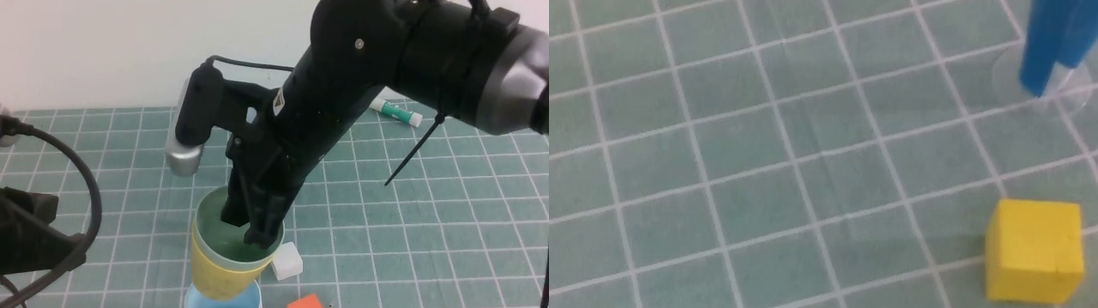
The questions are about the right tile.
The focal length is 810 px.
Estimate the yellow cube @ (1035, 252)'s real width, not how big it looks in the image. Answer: 4.5 centimetres
